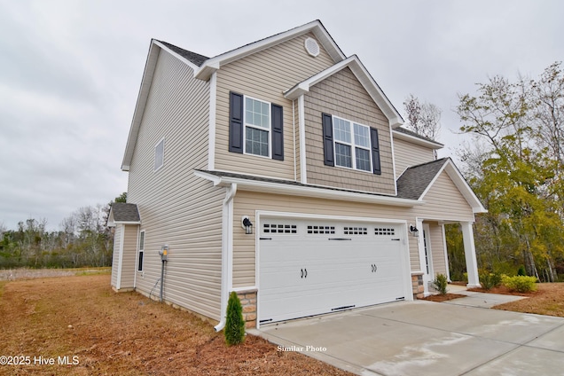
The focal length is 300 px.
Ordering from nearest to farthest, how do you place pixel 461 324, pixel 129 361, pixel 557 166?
pixel 129 361, pixel 461 324, pixel 557 166

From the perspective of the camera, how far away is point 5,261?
24628mm

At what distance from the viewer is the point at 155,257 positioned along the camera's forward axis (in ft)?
32.7

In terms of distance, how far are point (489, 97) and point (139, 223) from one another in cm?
1876

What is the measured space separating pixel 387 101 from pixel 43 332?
10.7 m

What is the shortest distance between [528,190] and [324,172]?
13017mm

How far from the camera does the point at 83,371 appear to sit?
4.07 m

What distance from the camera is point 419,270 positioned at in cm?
919

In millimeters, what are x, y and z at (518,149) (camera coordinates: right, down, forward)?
(12220, -2001, 15443)

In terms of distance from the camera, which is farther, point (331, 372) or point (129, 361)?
point (129, 361)

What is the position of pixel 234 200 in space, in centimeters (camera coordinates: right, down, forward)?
(-96, 26, 606)

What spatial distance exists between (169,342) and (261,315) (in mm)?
1770

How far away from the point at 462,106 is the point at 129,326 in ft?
61.5

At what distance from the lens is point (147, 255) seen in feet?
35.7

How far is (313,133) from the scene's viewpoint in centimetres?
795

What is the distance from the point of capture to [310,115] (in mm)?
8057

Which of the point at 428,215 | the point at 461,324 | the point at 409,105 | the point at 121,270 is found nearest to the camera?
the point at 461,324

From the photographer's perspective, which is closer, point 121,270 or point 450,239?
point 121,270

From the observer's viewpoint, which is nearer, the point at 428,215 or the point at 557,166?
the point at 428,215

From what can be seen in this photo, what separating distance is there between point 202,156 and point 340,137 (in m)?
3.91

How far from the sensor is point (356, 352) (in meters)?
4.45

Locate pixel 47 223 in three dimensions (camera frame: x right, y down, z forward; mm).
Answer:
(-30413, 4525, 38675)

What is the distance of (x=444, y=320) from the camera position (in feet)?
20.8
